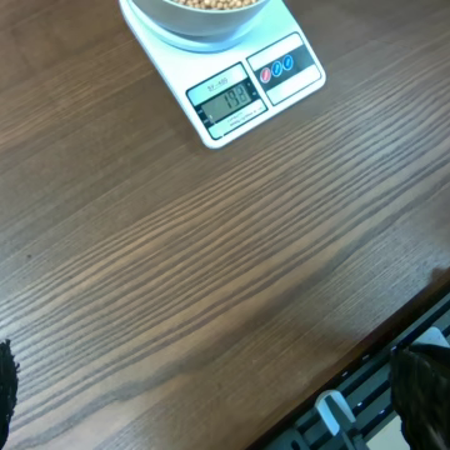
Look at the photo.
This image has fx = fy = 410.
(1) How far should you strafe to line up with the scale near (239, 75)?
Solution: right: 2.5 centimeters
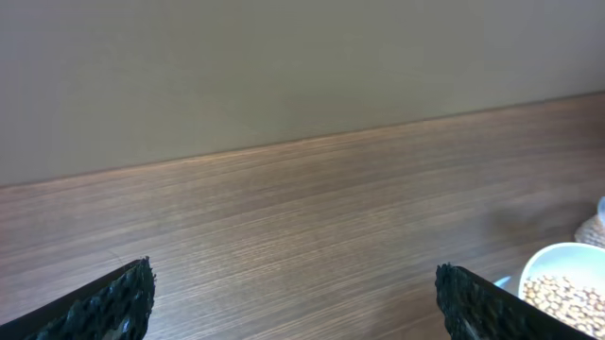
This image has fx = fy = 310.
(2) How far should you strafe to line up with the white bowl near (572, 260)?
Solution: right: 27.0 centimeters
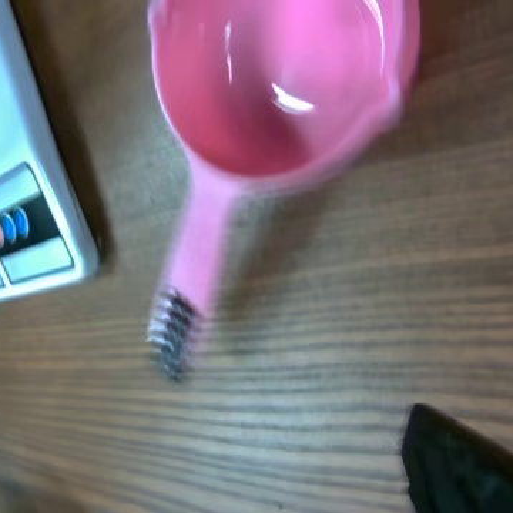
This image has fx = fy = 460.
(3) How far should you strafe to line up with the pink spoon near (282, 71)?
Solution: right: 2.9 centimeters
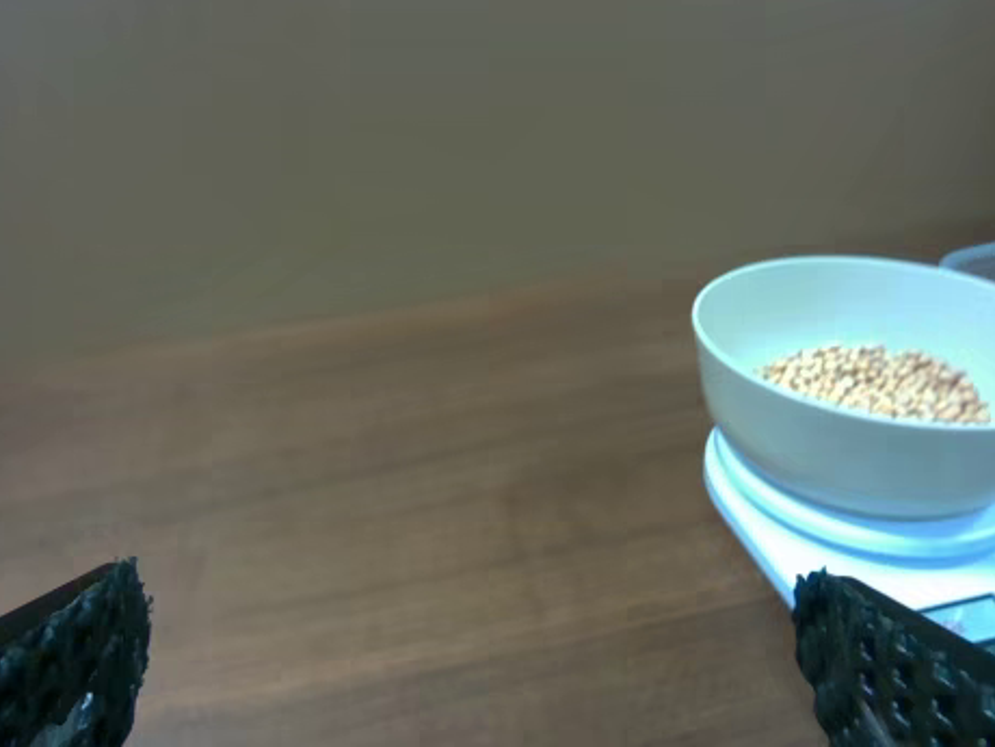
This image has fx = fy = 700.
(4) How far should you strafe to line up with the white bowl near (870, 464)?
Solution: right: 14.7 centimeters
